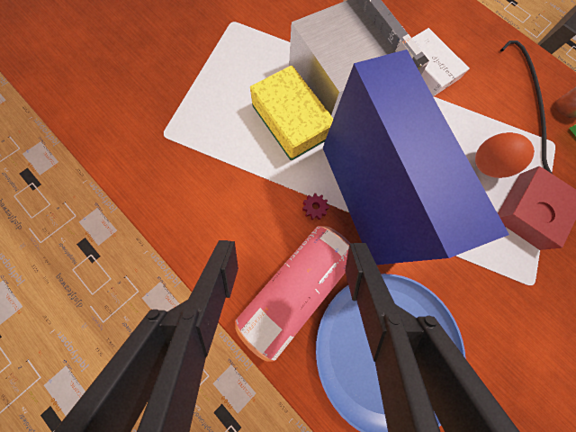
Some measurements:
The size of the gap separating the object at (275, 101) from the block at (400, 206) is 0.5 centimetres.
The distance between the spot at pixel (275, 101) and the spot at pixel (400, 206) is 19.1 centimetres.
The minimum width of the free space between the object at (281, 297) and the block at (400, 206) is 2.2 centimetres.
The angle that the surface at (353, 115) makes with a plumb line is 0 degrees.
